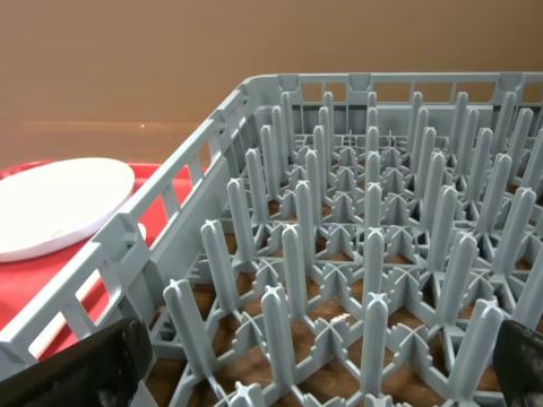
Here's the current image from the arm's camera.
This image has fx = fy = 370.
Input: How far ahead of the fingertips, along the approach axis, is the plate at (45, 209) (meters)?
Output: 0.294 meters or so.
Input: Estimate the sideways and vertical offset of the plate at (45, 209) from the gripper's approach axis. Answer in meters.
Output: Shift 0.309 meters left and 0.106 meters down.
